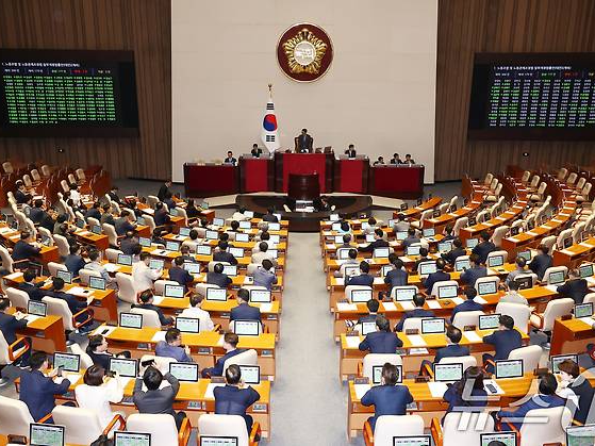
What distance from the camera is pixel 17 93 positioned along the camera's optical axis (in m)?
21.8

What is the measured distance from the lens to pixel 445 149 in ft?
75.6

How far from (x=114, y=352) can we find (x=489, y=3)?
19328 mm

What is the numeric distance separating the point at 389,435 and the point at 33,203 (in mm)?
13514

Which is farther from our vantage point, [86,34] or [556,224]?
[86,34]

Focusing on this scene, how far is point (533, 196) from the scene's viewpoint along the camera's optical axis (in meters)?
18.3

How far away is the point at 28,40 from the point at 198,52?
6.67 meters

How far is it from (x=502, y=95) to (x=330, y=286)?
45.8ft

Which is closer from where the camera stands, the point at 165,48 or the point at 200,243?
the point at 200,243

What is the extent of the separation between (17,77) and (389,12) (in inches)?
552

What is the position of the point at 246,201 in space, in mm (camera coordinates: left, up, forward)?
(1709, 712, 19262)

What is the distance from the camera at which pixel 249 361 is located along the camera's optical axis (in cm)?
734

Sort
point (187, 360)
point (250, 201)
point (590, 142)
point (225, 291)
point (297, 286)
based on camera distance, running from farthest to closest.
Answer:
point (590, 142)
point (250, 201)
point (297, 286)
point (225, 291)
point (187, 360)

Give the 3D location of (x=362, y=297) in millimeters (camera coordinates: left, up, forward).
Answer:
(-1120, -1286, 9915)

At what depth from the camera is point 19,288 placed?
31.9 feet

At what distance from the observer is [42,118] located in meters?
22.0

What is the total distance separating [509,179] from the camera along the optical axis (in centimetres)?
2019

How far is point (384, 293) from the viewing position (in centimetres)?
1075

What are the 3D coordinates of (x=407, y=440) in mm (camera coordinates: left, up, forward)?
(-1081, -2142, 5665)

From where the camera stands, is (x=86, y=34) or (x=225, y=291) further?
(x=86, y=34)

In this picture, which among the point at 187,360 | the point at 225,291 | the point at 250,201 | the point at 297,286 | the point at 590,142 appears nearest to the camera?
the point at 187,360

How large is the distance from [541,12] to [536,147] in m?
5.17

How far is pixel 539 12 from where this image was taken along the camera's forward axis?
21691 millimetres
